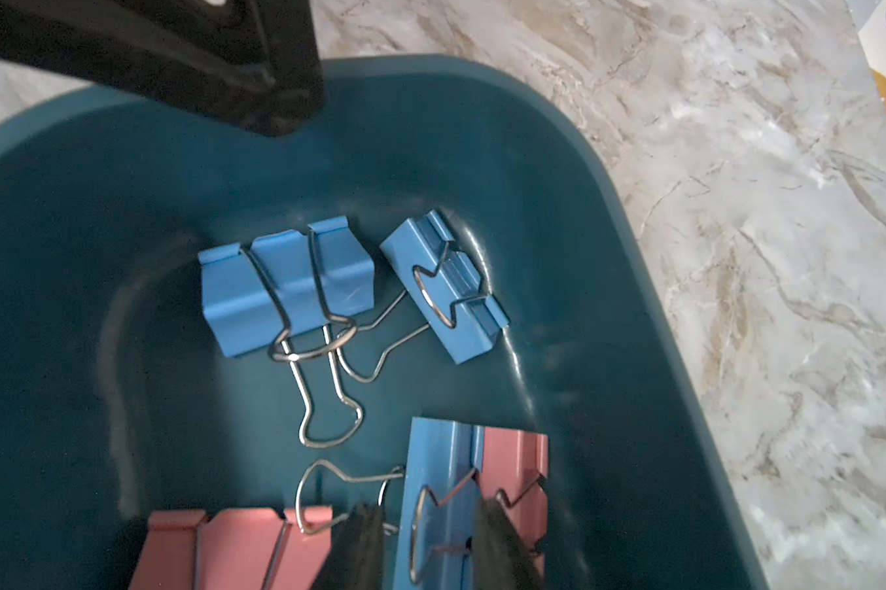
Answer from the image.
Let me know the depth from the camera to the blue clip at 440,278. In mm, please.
The camera is 154 mm from the blue clip at 440,278.
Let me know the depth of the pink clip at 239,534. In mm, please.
The camera is 123 mm from the pink clip at 239,534.
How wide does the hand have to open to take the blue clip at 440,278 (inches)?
1.1 in, roughly.
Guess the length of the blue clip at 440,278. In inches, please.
2.0 in, roughly.
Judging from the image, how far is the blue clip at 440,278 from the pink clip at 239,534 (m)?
About 0.093 m, straight-line.
